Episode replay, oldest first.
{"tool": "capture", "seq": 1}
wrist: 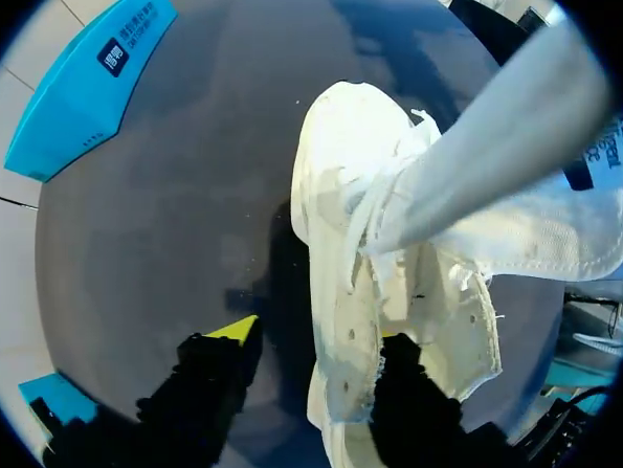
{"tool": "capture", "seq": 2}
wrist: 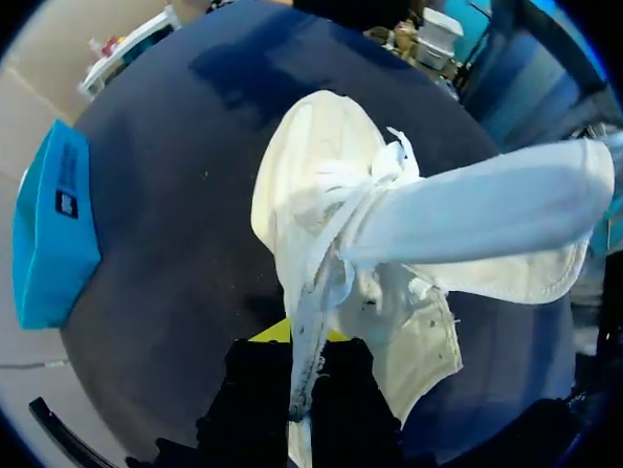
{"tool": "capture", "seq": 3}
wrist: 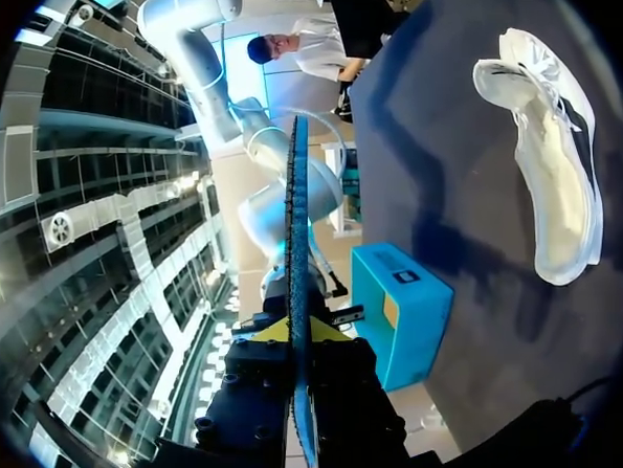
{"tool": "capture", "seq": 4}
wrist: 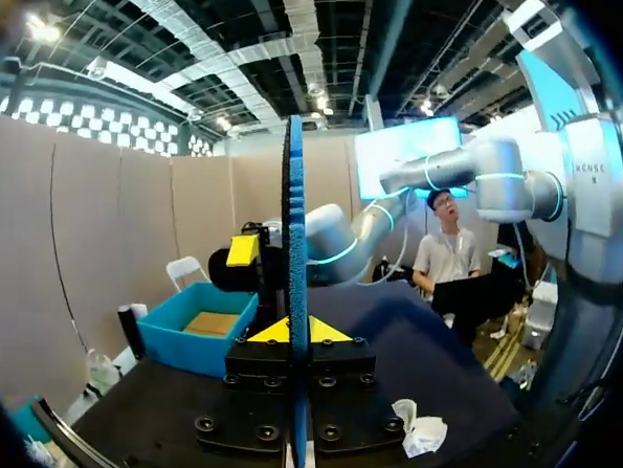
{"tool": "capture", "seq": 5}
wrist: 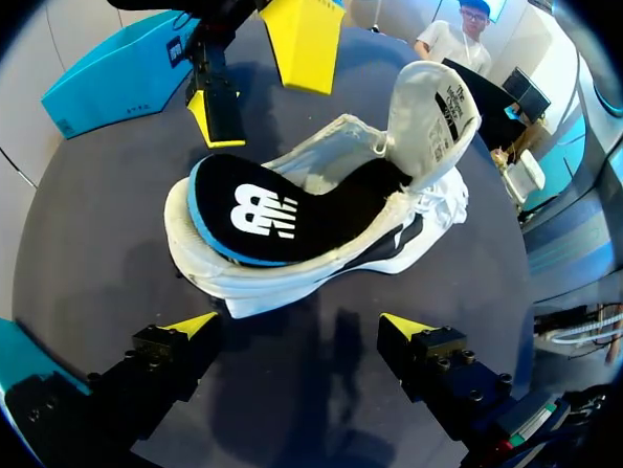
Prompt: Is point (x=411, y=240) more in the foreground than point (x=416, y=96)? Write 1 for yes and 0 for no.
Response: 0

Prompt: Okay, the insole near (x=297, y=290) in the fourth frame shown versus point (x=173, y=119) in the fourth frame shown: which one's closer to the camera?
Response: the insole near (x=297, y=290) in the fourth frame shown

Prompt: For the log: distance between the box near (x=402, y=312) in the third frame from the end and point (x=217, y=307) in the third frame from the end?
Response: roughly 7056 mm

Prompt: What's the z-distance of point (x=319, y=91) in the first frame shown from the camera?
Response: roughly 187 mm

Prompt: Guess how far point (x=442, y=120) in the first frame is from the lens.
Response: roughly 184 mm

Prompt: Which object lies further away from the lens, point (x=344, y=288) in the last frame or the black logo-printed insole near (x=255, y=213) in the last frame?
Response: point (x=344, y=288) in the last frame

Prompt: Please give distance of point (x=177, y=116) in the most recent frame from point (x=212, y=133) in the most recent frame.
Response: roughly 261 mm

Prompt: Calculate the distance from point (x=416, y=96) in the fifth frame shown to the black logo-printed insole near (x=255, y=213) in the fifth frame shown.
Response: roughly 111 mm

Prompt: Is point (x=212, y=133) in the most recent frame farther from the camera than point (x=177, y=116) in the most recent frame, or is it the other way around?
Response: point (x=177, y=116) in the most recent frame

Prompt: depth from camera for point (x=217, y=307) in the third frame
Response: roughly 6324 mm

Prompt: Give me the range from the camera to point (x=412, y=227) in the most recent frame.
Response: roughly 158 mm

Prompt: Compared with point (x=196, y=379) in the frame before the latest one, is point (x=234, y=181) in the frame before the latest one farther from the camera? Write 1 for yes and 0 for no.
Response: 1

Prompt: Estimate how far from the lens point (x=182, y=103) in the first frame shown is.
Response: roughly 188 mm

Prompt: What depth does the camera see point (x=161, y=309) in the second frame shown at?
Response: roughly 227 mm

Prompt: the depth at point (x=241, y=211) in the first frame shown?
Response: roughly 173 mm

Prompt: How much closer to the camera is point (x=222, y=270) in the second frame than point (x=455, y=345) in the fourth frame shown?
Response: 265 mm

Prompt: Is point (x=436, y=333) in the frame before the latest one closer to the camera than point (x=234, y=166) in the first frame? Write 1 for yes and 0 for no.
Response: 0

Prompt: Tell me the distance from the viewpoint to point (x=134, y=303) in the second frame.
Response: roughly 229 mm

